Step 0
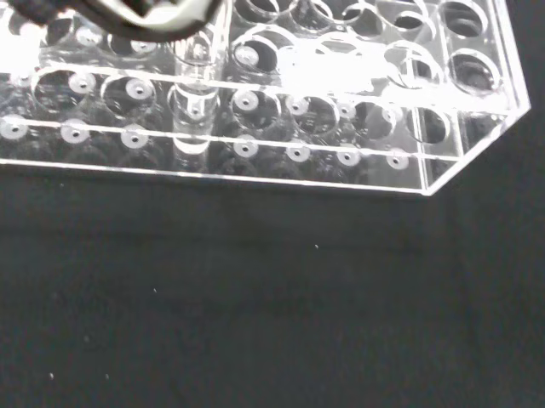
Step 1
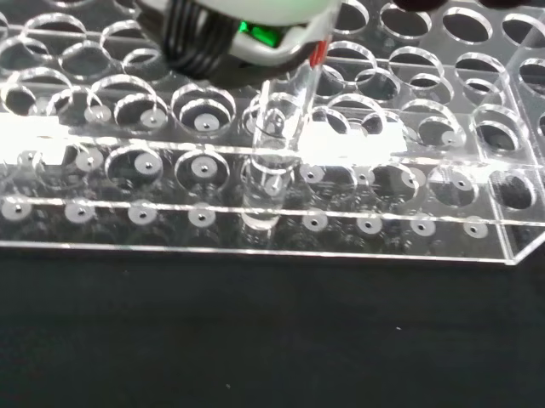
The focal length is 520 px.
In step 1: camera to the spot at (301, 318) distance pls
20.3 centimeters

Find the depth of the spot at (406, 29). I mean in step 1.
19.9 centimeters

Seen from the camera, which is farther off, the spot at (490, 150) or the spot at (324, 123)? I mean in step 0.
The spot at (490, 150)

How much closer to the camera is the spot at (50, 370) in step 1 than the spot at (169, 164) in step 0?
4.4 centimeters

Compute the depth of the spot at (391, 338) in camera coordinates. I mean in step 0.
21.6 centimeters

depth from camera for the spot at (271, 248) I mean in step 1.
21.5 centimeters

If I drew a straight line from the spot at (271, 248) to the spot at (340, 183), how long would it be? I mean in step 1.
4.0 centimeters

